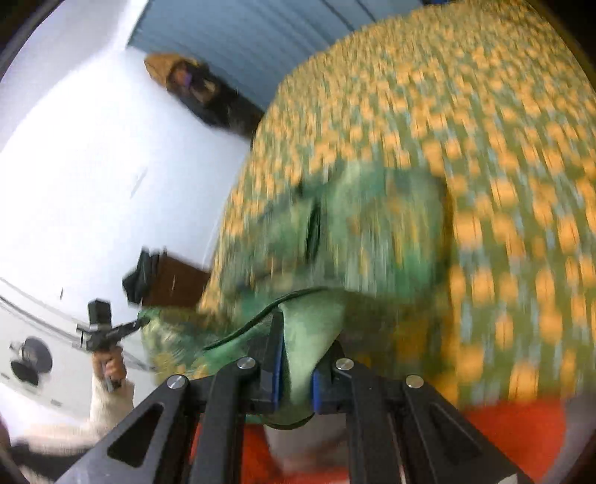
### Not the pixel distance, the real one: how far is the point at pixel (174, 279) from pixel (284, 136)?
113.0 centimetres

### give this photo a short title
gripper over rumpled green fabric

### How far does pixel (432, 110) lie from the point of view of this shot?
37.5 centimetres

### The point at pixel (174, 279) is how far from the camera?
137.7 centimetres

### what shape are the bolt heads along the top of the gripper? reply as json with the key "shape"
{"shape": "round"}

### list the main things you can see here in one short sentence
there's a black gripper, bunched green fabric, a patterned bed-like surface, a white wall and a hand holding a black device.

